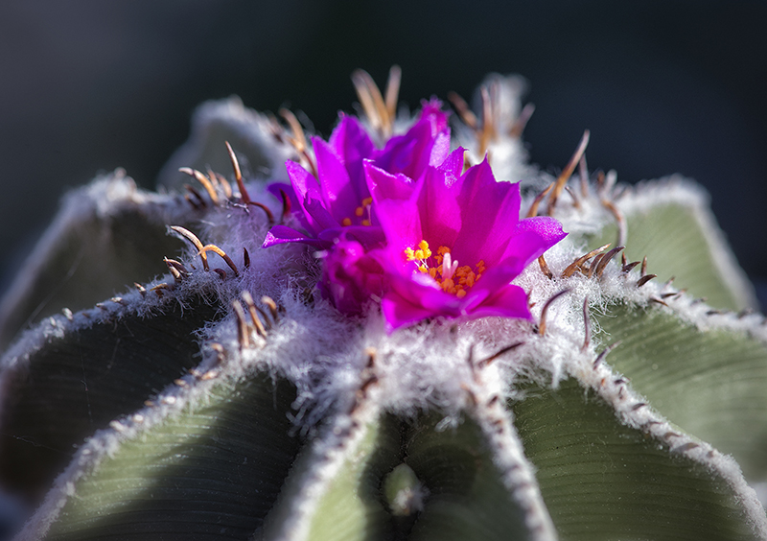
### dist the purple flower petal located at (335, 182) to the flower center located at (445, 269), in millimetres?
roughly 20 mm

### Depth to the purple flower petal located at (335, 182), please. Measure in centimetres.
roughly 13.3 cm

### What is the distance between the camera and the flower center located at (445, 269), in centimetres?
roughly 12.5 cm

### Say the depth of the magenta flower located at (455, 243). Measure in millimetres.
roughly 129 mm

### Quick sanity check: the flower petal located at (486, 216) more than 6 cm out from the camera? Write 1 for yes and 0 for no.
1

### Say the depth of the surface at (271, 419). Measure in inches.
roughly 5.0 in

